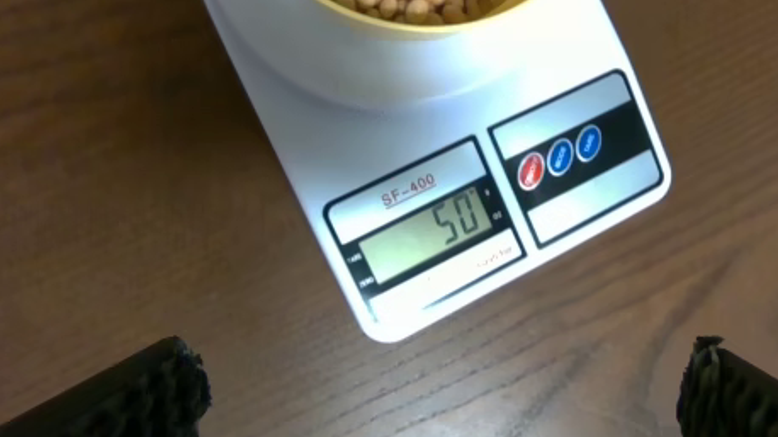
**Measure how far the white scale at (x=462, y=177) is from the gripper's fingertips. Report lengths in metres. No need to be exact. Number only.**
0.14

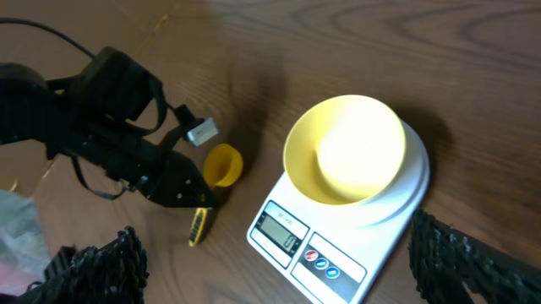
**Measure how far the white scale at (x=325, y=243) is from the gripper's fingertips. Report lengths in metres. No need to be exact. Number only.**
0.22

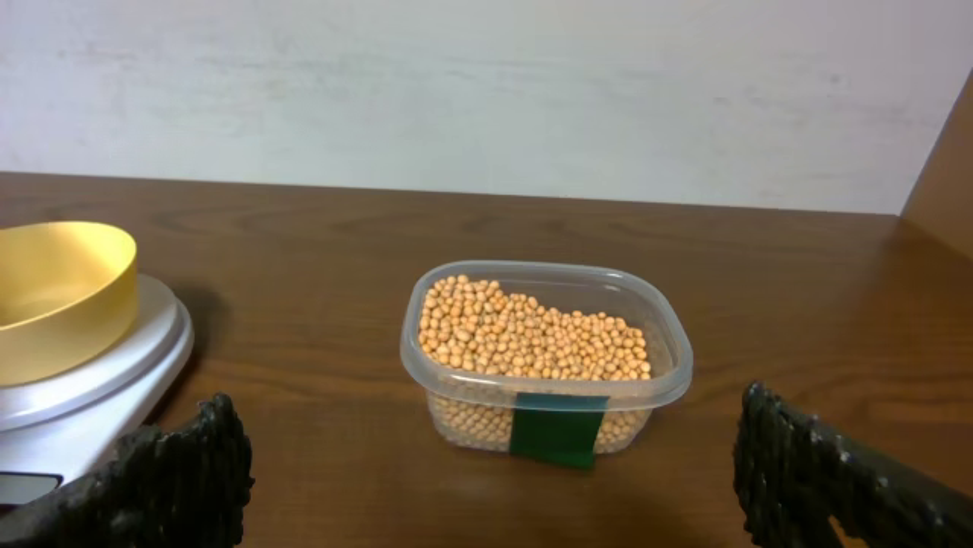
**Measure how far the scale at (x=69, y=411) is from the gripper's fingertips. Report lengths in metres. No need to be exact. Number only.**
0.28

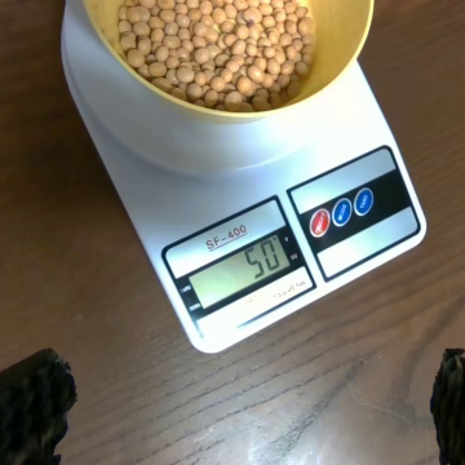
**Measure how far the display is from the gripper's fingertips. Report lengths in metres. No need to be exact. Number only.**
0.13

